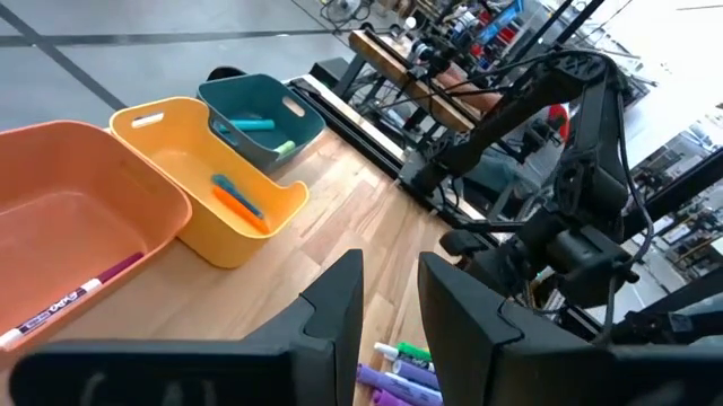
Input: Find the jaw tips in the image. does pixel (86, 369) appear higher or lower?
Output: lower
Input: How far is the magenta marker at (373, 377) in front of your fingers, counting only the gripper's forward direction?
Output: 22.8 cm
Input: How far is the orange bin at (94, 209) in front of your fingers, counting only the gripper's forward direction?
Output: 24.5 cm
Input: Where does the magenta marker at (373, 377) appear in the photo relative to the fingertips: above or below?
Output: below
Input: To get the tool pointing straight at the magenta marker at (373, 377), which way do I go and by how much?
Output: 0.0 cm to the left and 27.0 cm down
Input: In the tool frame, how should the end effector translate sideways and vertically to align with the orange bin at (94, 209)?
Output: 28.3 cm to the left and 7.2 cm down
